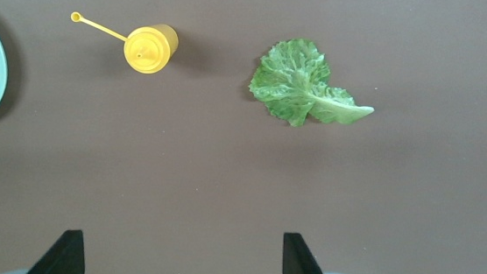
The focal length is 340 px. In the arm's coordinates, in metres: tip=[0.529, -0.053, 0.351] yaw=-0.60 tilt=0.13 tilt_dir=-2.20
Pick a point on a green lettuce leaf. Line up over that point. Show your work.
Green lettuce leaf: at (291, 76)
Spot straight below the gripper: (200, 98)
Offset right in the picture ≈ 0.131 m
Offset up in the picture ≈ 0.034 m
Picture right, in the arm's axes = (cos(yaw), sin(yaw)) = (cos(-0.60), sin(-0.60)) = (0.825, -0.565)
Picture up, in the arm's axes = (-sin(yaw), cos(yaw)) = (0.565, 0.825)
Move = offset right * picture right + offset up * picture up = 0.131 * (0.825, -0.565) + 0.034 * (0.565, 0.825) = (0.127, -0.046) m
Target = tip + move = (0.529, -0.053) + (0.127, -0.046) = (0.656, -0.099) m
Length of the move = sqrt(0.127^2 + (-0.046)^2) = 0.135 m
Already lined up (within 0.02 m)? 0.135 >= 0.02, so no
